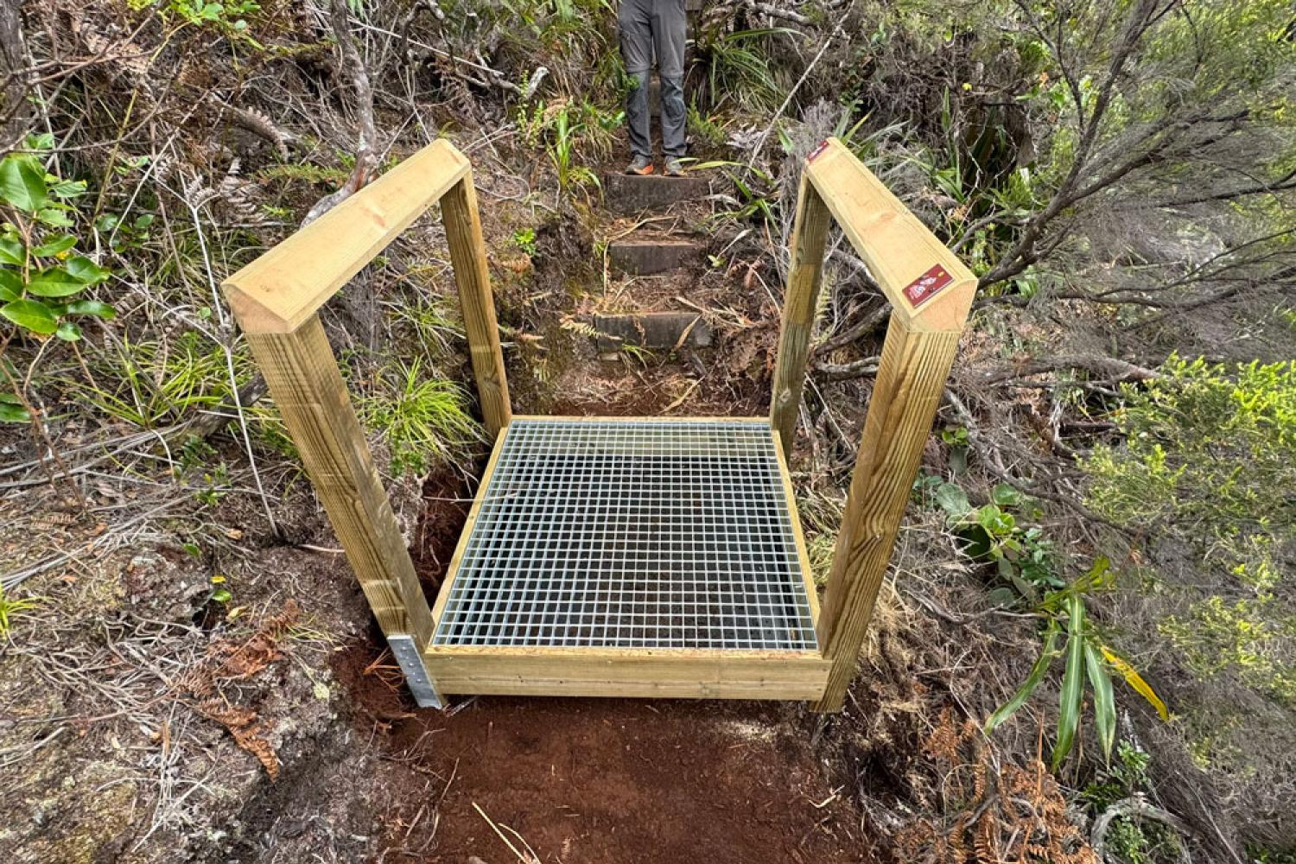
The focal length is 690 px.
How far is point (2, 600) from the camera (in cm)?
117.4
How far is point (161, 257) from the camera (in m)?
1.613
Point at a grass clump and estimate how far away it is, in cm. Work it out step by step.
Location: (420, 420)
Edge pixels: (365, 397), (484, 439)
Span in the image = √((484 − 365)² + (439 − 397)²) = 126 px
True span ≈ 34.7 cm
Distance = focal length × true span ÷ span in the image = 690 × 34.7 ÷ 126 = 190.0 cm
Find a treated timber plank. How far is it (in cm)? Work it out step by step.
Location: (630, 674)
Edge pixels: (428, 666), (824, 677)
Span in the image = √((824 − 428)² + (677 − 666)²) = 396 px
True span ≈ 85.5 cm
Distance = focal length × true span ÷ span in the image = 690 × 85.5 ÷ 396 = 149.0 cm
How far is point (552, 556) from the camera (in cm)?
171.9
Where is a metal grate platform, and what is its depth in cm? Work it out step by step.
Location: (632, 540)
Edge pixels: (461, 545), (798, 535)
Span in the image = √((798 − 461)² + (545 − 535)²) = 337 px
True span ≈ 85.4 cm
Distance = focal length × true span ÷ span in the image = 690 × 85.4 ÷ 337 = 174.9 cm
